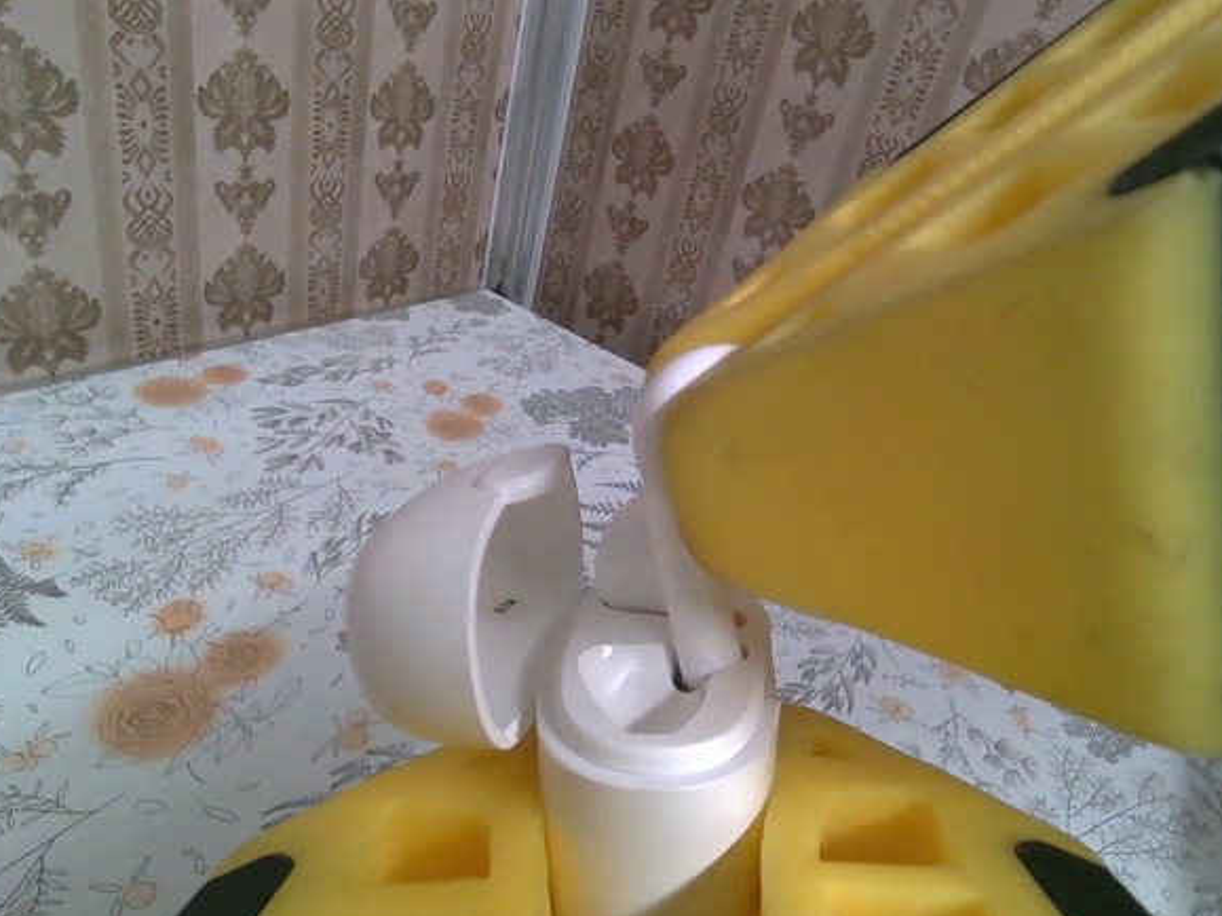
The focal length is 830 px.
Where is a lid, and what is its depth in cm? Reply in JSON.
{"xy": [467, 579], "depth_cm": 6.1}
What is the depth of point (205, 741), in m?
0.325
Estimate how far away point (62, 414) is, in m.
0.482
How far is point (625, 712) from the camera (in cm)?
6.9
